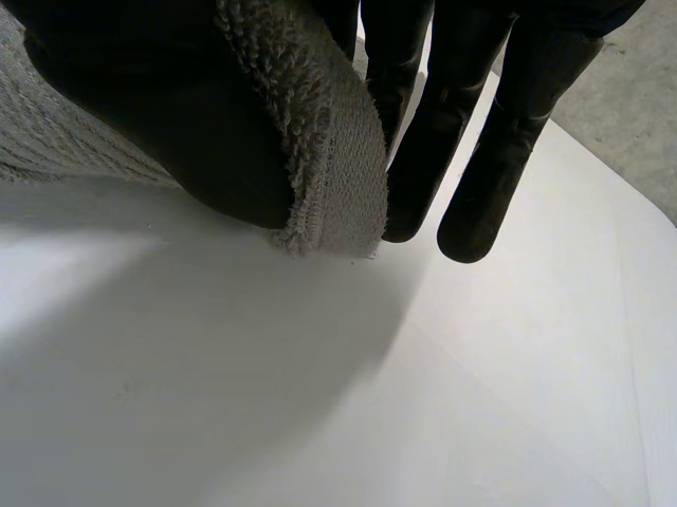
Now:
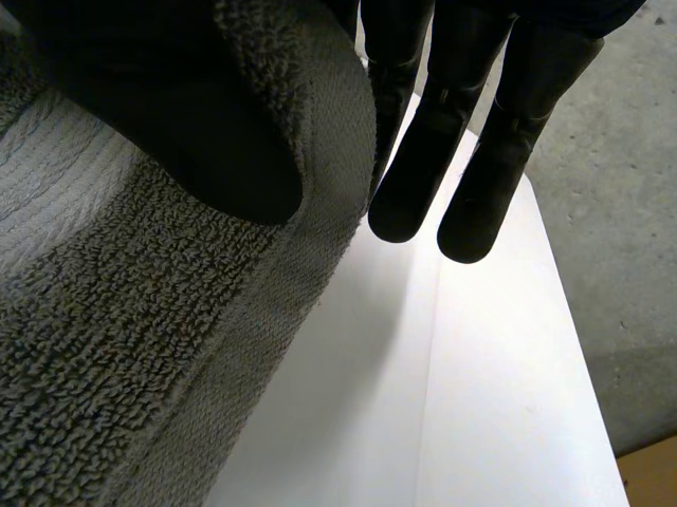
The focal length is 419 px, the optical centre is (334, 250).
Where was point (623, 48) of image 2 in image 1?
out of view
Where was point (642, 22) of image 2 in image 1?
out of view
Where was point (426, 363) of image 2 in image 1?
[630, 379]
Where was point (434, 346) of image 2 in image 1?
[633, 367]
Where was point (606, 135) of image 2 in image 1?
out of view
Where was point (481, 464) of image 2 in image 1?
out of view
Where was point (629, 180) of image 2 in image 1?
out of view
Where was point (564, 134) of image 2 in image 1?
out of view
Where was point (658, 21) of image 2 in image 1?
out of view
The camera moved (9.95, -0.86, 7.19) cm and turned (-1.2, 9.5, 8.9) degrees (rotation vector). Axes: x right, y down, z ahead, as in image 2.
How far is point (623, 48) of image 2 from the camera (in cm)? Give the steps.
Match in image 1: out of view, so can't triangulate
Estimated depth ≈ 47.5 cm
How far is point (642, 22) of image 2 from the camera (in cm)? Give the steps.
Match in image 1: out of view, so can't triangulate
Estimated depth ≈ 45.8 cm
